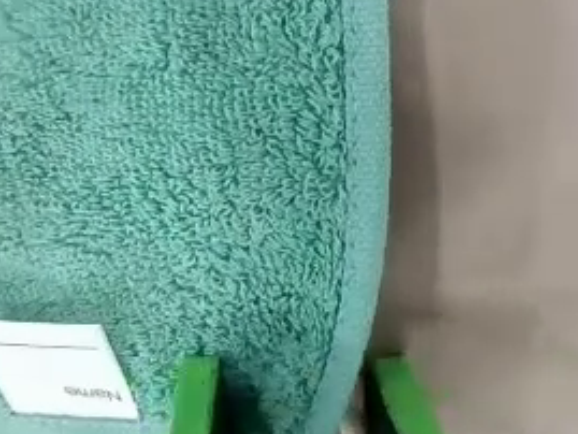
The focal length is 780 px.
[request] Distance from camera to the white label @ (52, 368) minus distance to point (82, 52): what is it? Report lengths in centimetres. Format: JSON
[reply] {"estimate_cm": 3.1}
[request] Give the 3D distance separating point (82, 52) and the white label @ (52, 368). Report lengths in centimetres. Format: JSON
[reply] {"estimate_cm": 7.0}
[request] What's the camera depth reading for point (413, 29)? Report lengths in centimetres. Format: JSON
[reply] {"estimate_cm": 12.4}
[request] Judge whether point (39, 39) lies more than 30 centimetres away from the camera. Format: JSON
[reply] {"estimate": false}
